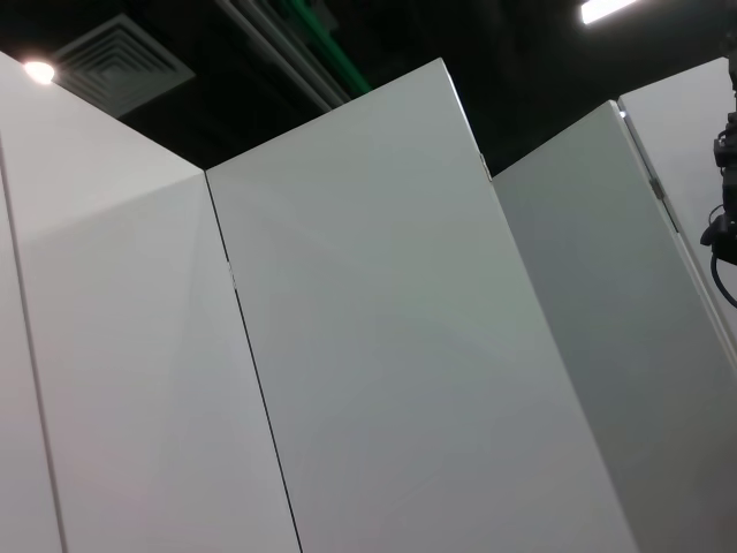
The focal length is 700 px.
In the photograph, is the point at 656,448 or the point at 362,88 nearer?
the point at 656,448

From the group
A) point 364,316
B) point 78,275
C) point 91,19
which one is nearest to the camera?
point 78,275

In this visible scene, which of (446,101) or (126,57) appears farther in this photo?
(126,57)

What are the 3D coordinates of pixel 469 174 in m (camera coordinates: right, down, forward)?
(0.147, -0.143, 0.952)

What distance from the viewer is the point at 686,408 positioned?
3.995 ft

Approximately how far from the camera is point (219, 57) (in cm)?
324.7

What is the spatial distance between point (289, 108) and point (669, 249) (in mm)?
2736

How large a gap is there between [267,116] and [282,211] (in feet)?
9.212

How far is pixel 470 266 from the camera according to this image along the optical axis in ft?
2.987

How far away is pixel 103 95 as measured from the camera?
10.203 feet

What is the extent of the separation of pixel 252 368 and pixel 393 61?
3.570 m

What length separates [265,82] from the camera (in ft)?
11.452

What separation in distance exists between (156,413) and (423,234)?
0.416 m

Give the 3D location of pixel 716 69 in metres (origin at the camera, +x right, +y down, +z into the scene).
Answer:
(0.710, -0.419, 1.413)

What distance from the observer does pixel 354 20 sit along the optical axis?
380.9cm

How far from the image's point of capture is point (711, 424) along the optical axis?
3.848 feet

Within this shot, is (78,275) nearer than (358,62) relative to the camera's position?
Yes

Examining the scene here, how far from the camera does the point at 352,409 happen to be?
90.5 cm

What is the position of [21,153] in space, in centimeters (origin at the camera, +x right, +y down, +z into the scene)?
(-33.9, -12.6, 70.8)

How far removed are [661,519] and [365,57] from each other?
10.913 feet

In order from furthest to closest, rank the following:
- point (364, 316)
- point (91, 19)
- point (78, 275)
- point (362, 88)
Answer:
point (362, 88) → point (91, 19) → point (364, 316) → point (78, 275)

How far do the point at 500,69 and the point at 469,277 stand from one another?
4.082m

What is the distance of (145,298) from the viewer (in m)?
0.802
